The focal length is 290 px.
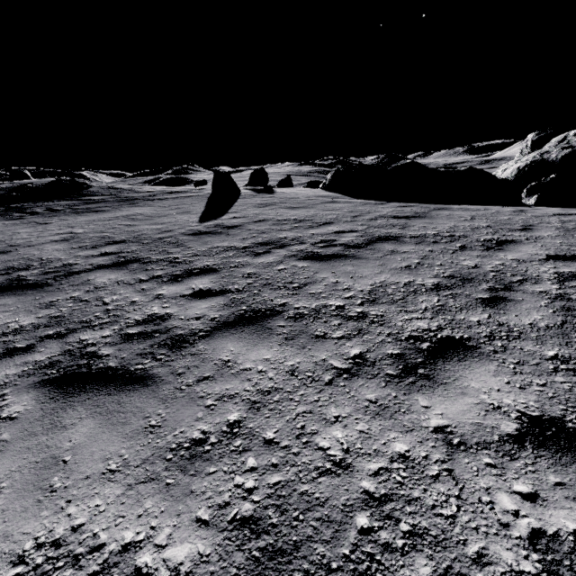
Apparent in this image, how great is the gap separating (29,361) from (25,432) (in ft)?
4.04

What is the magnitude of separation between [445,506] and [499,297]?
9.75 ft

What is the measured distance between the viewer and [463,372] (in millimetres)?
2527

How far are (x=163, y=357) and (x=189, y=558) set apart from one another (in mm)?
1892

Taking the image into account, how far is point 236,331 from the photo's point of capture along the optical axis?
3416 mm

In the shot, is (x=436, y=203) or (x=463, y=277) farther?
(x=436, y=203)

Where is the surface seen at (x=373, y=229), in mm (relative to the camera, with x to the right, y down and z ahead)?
(2176, -1493, 7293)

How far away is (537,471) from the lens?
1.73 metres

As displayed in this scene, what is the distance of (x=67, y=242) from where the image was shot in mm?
8352

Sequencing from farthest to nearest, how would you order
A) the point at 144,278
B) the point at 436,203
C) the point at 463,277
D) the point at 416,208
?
the point at 436,203 → the point at 416,208 → the point at 144,278 → the point at 463,277

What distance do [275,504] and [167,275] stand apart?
447cm

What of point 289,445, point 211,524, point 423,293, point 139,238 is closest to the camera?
point 211,524

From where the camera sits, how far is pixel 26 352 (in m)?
3.37

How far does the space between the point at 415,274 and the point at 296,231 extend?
147 inches

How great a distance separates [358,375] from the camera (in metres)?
2.59

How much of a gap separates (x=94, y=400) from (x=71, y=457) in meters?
0.56

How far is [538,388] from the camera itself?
2.30 m

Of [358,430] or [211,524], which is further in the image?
[358,430]

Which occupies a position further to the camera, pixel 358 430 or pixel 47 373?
pixel 47 373

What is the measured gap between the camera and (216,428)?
7.17 feet

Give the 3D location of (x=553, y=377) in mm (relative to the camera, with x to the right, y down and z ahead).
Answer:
(2208, 743, 2391)

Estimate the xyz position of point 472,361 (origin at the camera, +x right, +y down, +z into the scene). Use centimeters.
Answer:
(169, 67, 264)

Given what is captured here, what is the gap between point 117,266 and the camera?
19.8 ft
